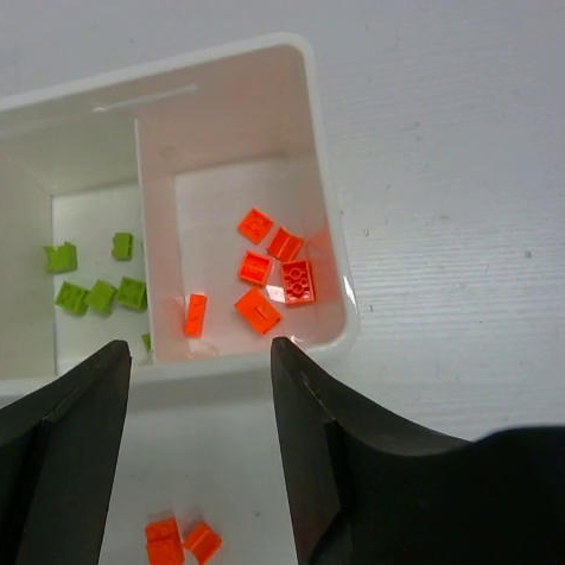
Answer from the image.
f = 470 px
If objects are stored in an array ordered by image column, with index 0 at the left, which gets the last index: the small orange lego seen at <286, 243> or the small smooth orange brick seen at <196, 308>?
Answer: the small orange lego
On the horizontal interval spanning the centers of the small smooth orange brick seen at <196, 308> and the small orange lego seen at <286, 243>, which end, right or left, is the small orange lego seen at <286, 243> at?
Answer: right
